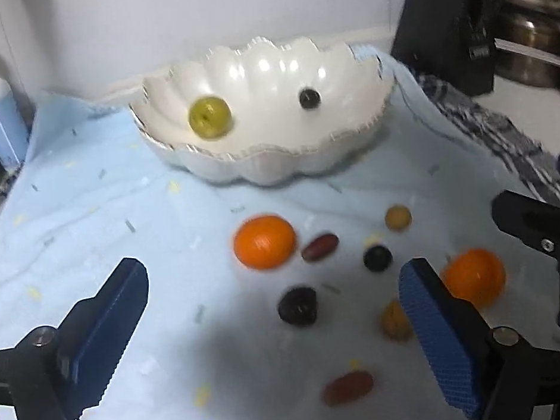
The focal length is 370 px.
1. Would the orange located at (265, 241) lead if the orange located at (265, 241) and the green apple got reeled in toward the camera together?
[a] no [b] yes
b
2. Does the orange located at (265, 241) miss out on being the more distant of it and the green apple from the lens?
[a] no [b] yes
b
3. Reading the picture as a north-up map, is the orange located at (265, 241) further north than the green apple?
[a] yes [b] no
b
